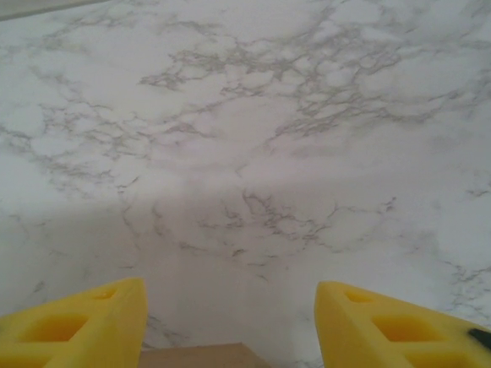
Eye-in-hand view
**Question:** How far left or right, up or down, and forward or back must the fingertips move to reach the box seen at (x=195, y=355)?
(A) left by 3 centimeters, down by 21 centimeters and forward by 13 centimeters
(B) right by 3 centimeters, down by 21 centimeters and forward by 13 centimeters
(C) left by 3 centimeters, up by 21 centimeters and forward by 13 centimeters
(D) right by 3 centimeters, up by 21 centimeters and forward by 13 centimeters
**Answer:** (A) left by 3 centimeters, down by 21 centimeters and forward by 13 centimeters

